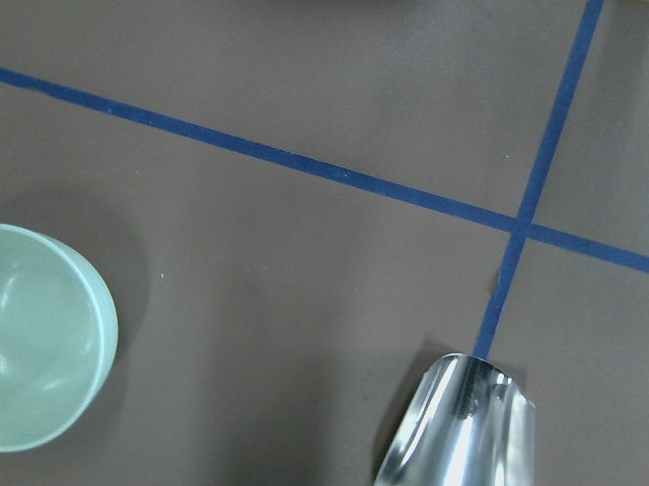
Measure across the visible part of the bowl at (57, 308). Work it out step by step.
Real size ≈ 12.2 cm
Opposite edges: (58, 242), (58, 435)
Apparent size = 435 - 242 = 193 px
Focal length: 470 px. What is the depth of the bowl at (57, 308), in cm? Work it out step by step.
Distance from the camera = focal length * real size / apparent size = 470 * 12.2 / 193 = 29.7 cm
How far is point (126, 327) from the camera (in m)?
0.327
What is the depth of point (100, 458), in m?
0.331
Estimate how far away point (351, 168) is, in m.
0.311
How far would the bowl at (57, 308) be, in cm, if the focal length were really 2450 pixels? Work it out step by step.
Distance from the camera = focal length * real size / apparent size = 2450 * 12.2 / 193 = 154.9 cm
